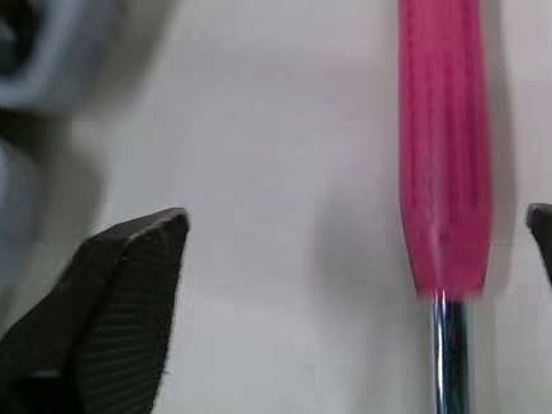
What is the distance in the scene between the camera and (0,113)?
15.1cm

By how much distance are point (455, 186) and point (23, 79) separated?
0.12m

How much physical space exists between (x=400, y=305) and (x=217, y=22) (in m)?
0.10

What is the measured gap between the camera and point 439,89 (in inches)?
4.67

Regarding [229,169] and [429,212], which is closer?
[429,212]

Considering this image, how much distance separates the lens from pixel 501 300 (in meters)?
0.12

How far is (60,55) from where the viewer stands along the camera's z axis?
0.14 m

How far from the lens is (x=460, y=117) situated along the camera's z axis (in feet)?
0.39

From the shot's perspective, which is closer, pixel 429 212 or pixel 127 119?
pixel 429 212

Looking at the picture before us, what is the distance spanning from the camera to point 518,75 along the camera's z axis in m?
0.12

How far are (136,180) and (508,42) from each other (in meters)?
0.11

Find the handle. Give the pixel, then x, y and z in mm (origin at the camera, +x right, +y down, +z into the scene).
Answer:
(442, 94), at (41, -28, 118)

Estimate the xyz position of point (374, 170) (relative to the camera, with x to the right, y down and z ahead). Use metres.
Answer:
(0.026, -0.010, 0.128)

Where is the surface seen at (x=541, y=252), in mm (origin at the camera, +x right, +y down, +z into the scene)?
(52, 9, 94)

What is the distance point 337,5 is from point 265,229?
66 millimetres

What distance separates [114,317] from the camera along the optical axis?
0.07m

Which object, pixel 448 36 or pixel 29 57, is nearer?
pixel 448 36

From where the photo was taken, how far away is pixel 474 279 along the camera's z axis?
115 mm
